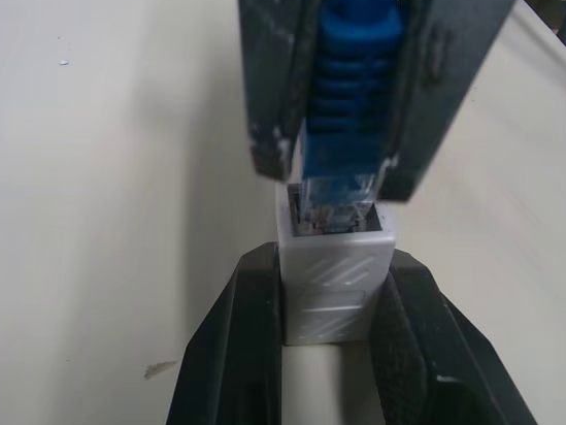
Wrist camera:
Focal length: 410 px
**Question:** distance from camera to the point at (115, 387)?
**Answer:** About 88 millimetres

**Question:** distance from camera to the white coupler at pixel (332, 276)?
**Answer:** About 72 millimetres

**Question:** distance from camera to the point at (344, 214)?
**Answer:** About 67 millimetres

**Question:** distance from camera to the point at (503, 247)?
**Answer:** About 116 millimetres

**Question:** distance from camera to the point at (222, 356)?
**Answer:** About 61 millimetres

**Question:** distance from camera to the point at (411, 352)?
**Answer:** About 61 millimetres

